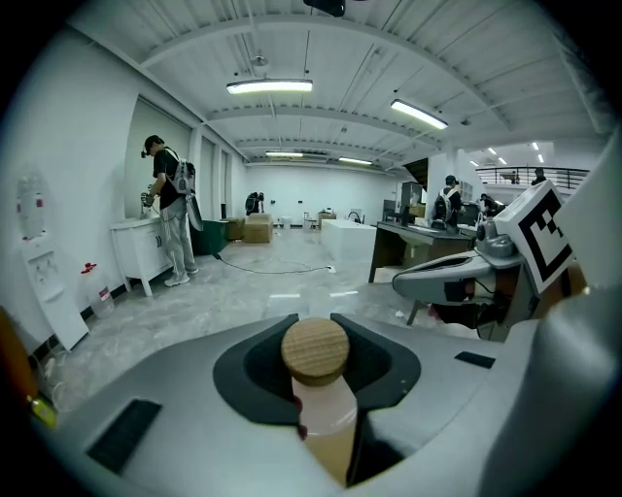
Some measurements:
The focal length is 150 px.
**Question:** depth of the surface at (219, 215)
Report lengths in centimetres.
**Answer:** Somewhere near 362.9 cm.

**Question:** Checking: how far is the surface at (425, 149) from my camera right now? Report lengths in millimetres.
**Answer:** About 3322 mm.

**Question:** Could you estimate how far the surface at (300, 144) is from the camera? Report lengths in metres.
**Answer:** The depth is 4.028 m.

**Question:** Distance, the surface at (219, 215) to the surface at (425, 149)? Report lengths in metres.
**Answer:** 6.405 m or so.

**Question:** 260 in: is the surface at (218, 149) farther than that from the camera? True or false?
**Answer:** False.

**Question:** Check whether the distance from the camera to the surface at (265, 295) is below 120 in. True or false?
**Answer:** True.

